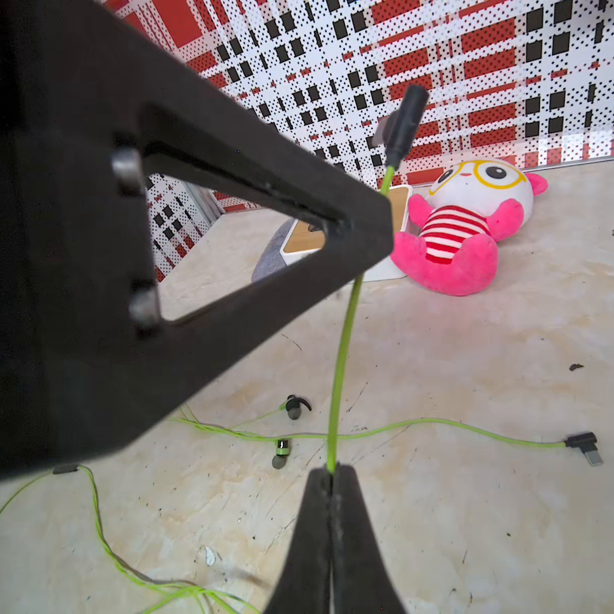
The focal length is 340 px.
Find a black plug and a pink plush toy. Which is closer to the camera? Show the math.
Black plug: at (586, 440), depth ≈ 25.6 cm
Pink plush toy: at (477, 207), depth ≈ 38.6 cm
Compare the depths: 25.6 < 38.6
Closer to the camera: black plug
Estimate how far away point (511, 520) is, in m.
0.241
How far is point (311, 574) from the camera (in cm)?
6.0
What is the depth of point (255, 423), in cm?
37.8
